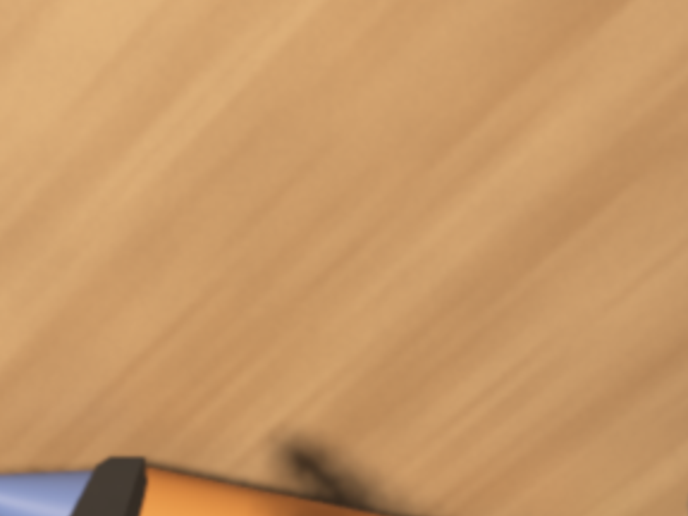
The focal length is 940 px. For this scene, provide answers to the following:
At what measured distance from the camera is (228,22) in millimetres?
102

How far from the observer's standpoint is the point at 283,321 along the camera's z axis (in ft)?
0.391

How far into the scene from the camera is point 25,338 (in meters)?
0.119

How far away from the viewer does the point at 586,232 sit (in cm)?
11.5

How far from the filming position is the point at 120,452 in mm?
127

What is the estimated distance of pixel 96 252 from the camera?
0.114 meters

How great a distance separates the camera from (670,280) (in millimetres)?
119
